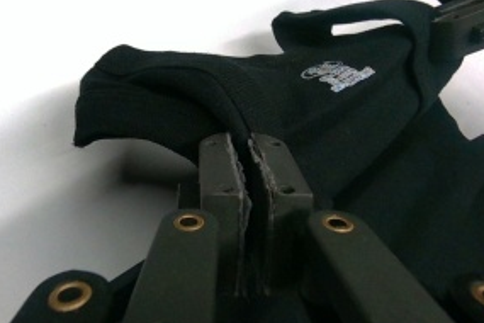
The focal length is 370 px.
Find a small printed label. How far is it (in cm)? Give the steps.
Location: (337, 73)
Edges: (301, 77), (369, 77)
Apparent size = 369 − 301 = 68 px
Real size ≈ 3.5 cm
Distance = focal length × real size ÷ apparent size = 370 × 3.5 ÷ 68 = 19.0 cm
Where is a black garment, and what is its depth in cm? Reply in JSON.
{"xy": [391, 167], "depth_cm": 24.6}
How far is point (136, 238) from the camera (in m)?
0.167
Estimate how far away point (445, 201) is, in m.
0.245
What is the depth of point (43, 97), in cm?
18.8
